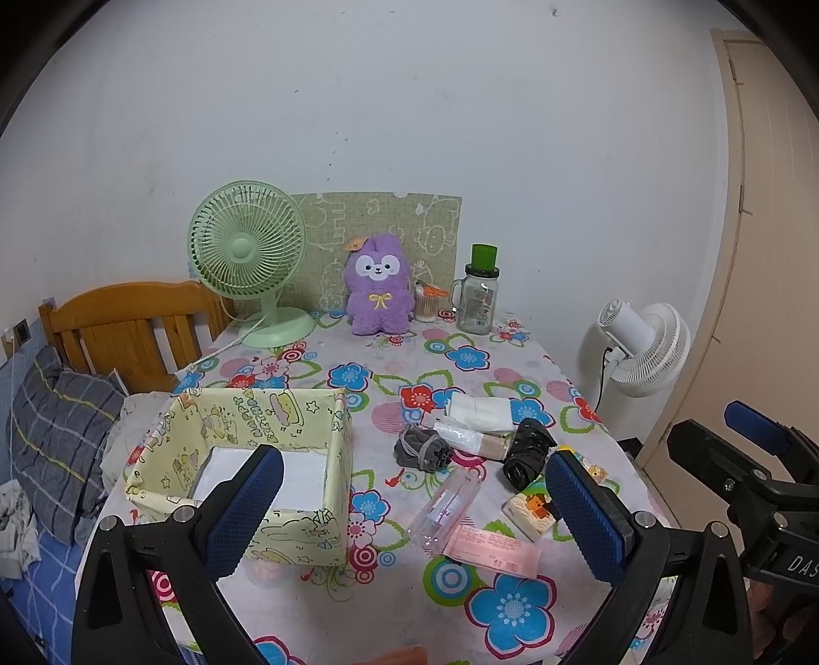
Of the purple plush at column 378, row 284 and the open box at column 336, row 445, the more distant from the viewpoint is the purple plush.
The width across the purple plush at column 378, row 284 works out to 13.0 cm.
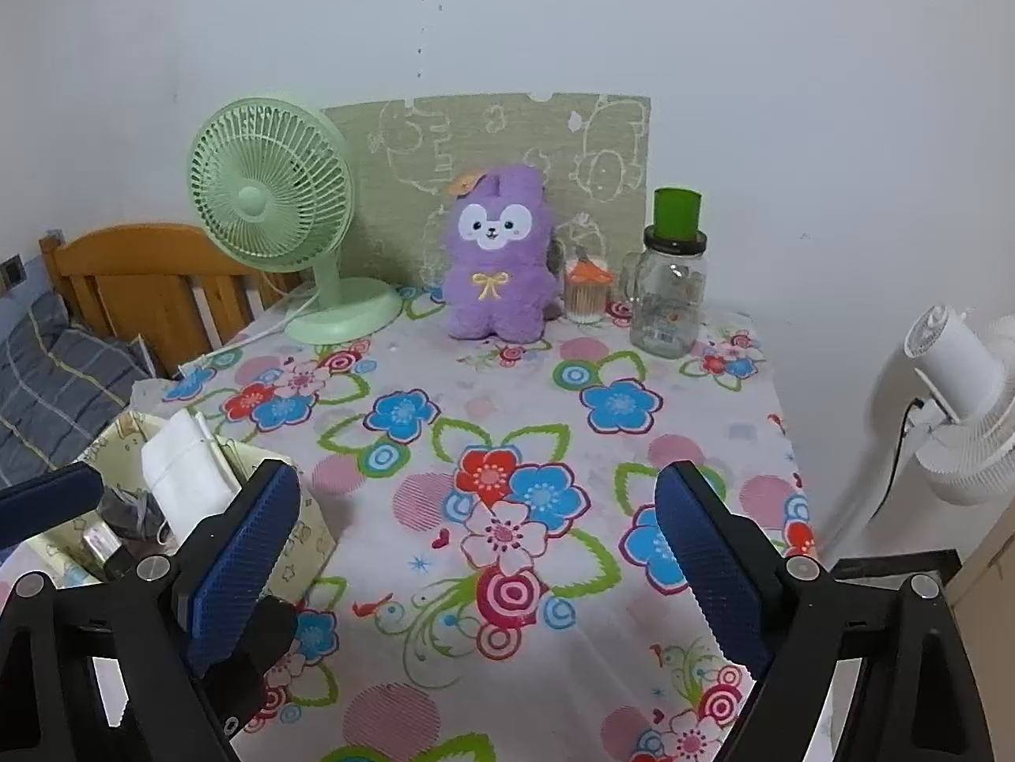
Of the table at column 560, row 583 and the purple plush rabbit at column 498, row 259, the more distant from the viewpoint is the purple plush rabbit.
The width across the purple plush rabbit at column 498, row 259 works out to 12.2 cm.
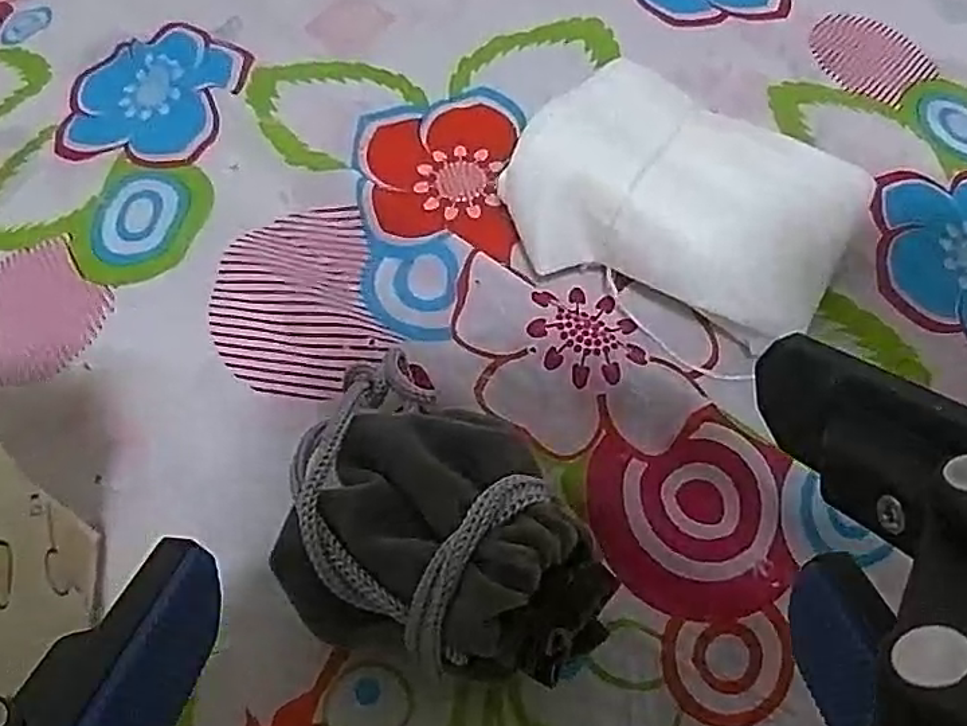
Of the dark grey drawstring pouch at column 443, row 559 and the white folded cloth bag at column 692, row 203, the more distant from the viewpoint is the white folded cloth bag.
